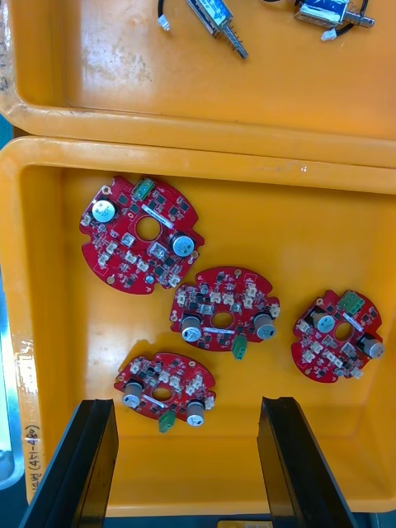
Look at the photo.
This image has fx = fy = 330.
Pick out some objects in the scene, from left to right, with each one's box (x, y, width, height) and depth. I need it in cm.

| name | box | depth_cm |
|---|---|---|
| yellow plastic tray | [0, 138, 396, 378] | 27.0 |
| yellow plastic tray | [0, 0, 396, 167] | 22.1 |
| red circuit board | [80, 177, 124, 118] | 25.1 |
| red circuit board | [114, 352, 102, 70] | 29.3 |
| red circuit board | [170, 266, 110, 85] | 27.2 |
| red circuit board | [291, 290, 91, 93] | 29.9 |

